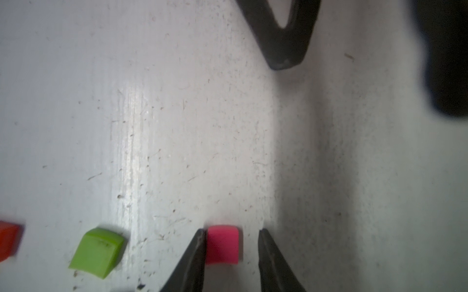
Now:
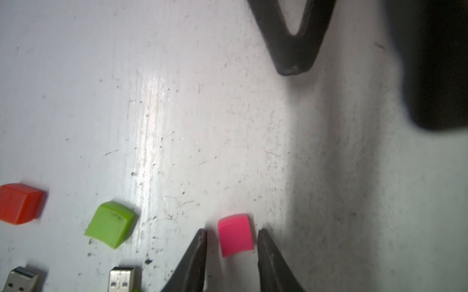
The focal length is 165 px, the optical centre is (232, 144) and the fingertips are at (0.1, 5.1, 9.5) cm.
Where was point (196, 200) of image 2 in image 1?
[187, 217]
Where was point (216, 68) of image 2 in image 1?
[200, 84]
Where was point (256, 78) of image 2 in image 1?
[239, 92]
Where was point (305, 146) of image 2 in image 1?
[290, 153]
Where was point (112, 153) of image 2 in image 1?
[95, 176]
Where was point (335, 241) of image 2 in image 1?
[324, 241]
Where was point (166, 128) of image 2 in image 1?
[152, 146]
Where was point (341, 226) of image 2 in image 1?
[329, 227]
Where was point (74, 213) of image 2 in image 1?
[55, 245]
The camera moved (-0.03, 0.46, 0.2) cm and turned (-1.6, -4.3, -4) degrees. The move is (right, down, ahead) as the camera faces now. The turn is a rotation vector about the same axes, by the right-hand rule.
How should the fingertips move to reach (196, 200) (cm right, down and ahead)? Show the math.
Match in image 1: (187, 217)
Lens distortion: small
Corrected for the turn = (187, 217) rotated by (1.6, 4.3, 4) degrees = (196, 208)
Shift in y = 208 - 200 = 8 px, too small to triangulate
Depth ≈ 9.9 cm
Right of the camera ≈ -2.2 cm
Down from the camera ≈ 3.1 cm
From the fingertips = (right, down, depth) - fingertips = (-2.2, 3.1, 9.9) - (0.1, 5.1, 9.5) = (-2.3, -2.0, 0.4) cm
Is that point where the fingertips would close? maybe
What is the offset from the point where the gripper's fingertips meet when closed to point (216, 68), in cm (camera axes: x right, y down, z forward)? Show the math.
Match in image 1: (200, 84)
Lens distortion: small, but non-square pixels can throw off triangulation
Depth ≈ 10.4 cm
Right of the camera ≈ -1.0 cm
Down from the camera ≈ -4.5 cm
From the fingertips = (right, down, depth) - fingertips = (-1.0, -4.5, 10.4) - (0.1, 5.1, 9.5) = (-1.1, -9.6, 0.9) cm
Is that point where the fingertips would close? no
